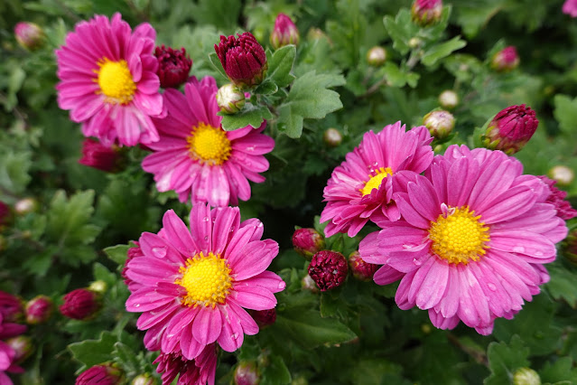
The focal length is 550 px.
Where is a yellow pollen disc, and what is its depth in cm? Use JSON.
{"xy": [205, 280], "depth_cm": 15.2}
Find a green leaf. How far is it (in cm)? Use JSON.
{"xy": [313, 328], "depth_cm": 16.5}
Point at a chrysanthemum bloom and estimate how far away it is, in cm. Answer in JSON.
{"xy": [468, 239], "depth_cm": 14.7}
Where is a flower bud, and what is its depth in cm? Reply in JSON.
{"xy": [511, 129], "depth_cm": 15.0}
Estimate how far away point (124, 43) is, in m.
0.181
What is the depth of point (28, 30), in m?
0.221
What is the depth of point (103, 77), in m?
0.187
